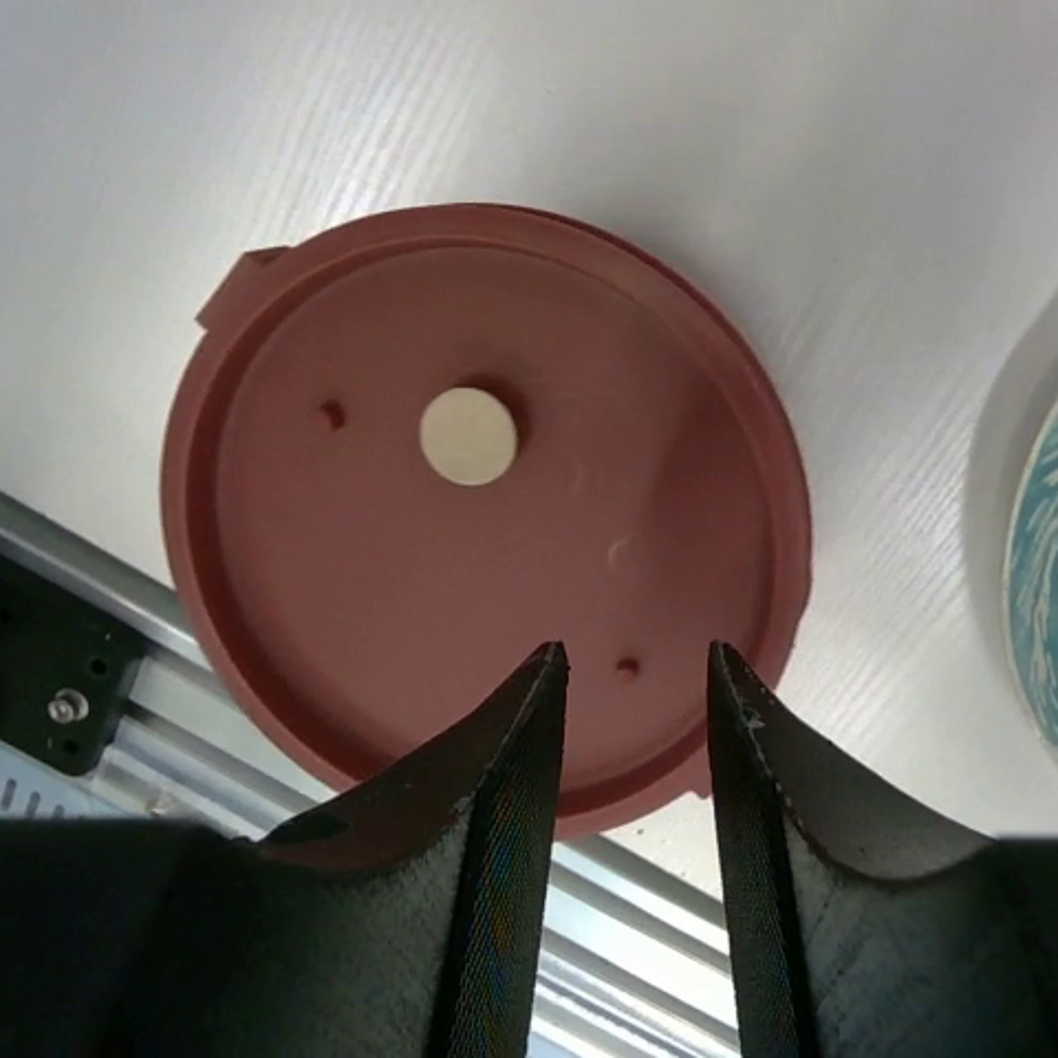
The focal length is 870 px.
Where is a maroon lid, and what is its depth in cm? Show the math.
Position in the image: (380, 545)
Endpoints: (168, 435), (808, 584)
Span in the image = √((808 − 168)² + (584 − 435)²) = 657 px
Real span ≈ 14.2 cm
Depth = focal length × real span / span in the image = 870 × 14.2 / 657 = 18.8 cm
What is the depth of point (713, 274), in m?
0.261
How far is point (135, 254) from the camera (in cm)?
28.2
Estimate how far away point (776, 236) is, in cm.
25.5
